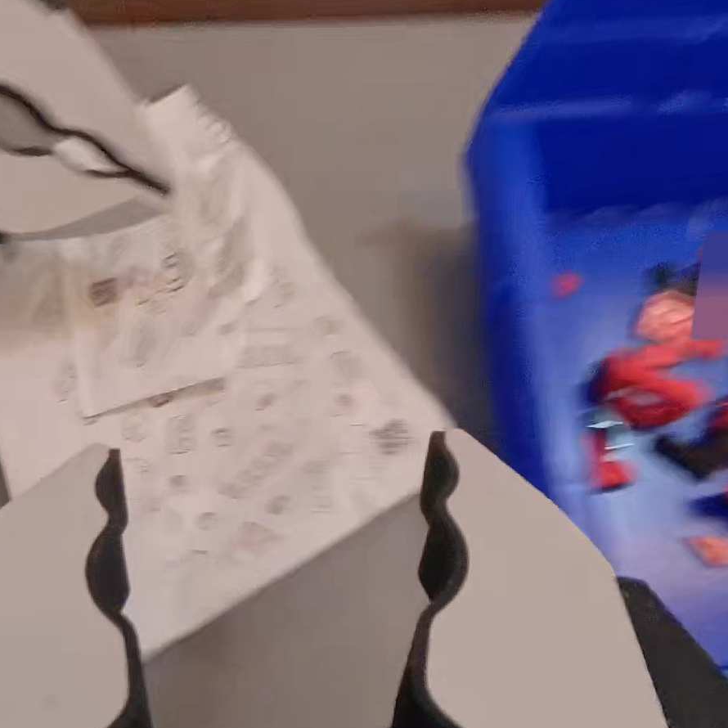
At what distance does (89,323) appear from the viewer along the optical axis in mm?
248

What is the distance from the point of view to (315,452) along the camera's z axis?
0.23m

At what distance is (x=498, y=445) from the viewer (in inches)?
10.12

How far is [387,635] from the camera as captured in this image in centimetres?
22.3

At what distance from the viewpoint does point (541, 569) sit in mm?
91

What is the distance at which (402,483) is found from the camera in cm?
22.9
